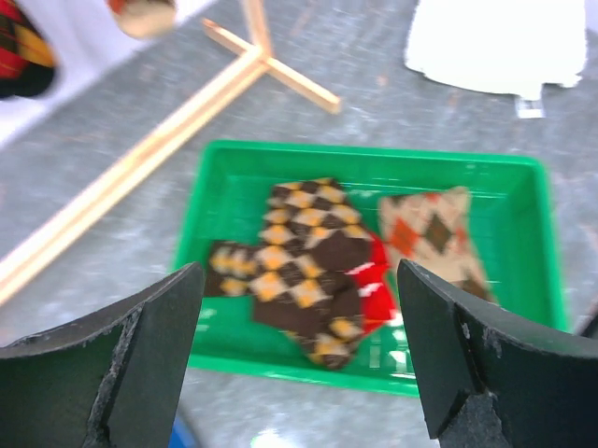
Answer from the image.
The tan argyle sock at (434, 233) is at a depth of 38.7 centimetres.
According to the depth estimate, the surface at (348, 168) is 42.4 centimetres from the camera.
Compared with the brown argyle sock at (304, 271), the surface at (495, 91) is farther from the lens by 14.1 centimetres.
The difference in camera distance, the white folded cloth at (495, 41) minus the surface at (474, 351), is 39.3 centimetres.
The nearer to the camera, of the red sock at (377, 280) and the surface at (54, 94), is the red sock at (377, 280).
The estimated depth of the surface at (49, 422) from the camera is 6.2 centimetres.
